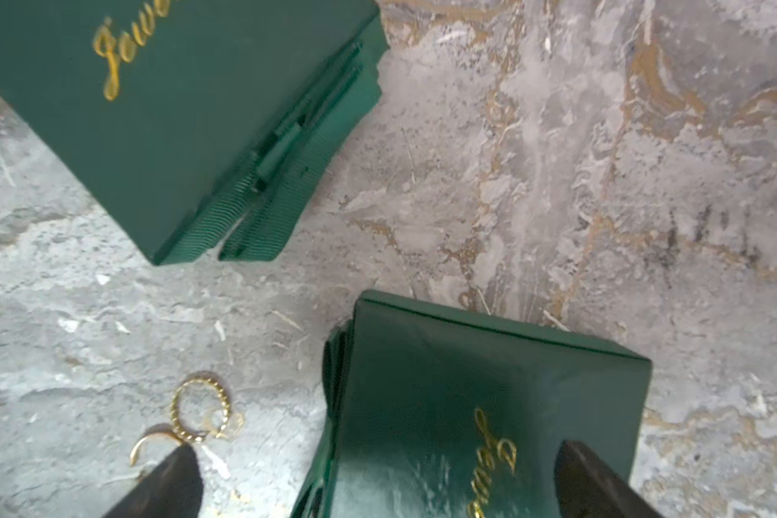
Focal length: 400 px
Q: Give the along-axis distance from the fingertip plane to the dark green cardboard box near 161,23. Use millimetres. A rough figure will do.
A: 56
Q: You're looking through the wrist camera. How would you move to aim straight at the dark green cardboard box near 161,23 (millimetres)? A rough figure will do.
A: left: 60, up: 88
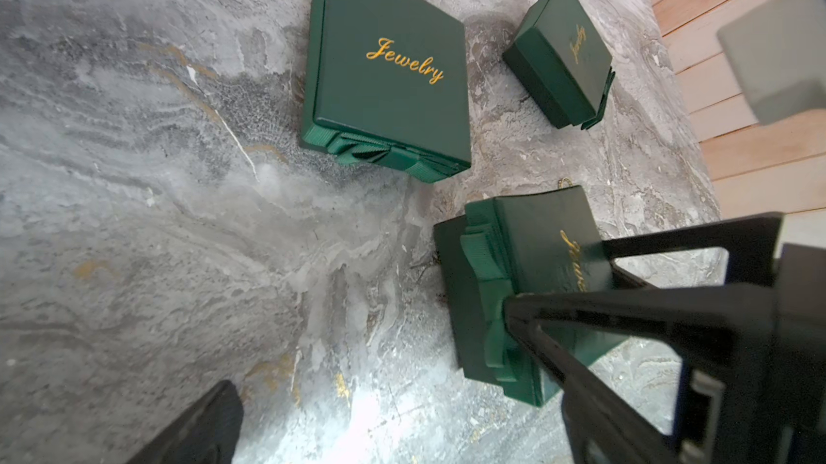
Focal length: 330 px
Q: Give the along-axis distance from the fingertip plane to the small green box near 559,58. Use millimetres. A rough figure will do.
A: 201
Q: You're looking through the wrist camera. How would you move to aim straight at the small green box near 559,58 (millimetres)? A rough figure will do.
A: right: 119, up: 71
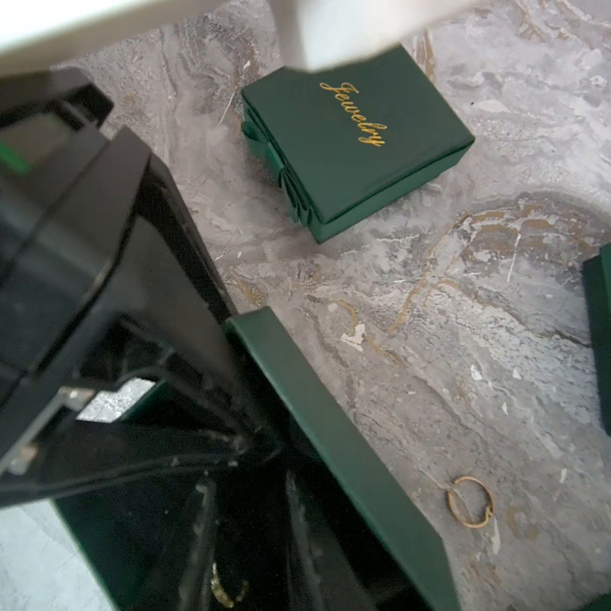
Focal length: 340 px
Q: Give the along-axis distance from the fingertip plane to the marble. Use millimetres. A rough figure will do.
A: 173
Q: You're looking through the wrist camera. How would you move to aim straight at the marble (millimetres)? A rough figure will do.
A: right: 211, up: 98
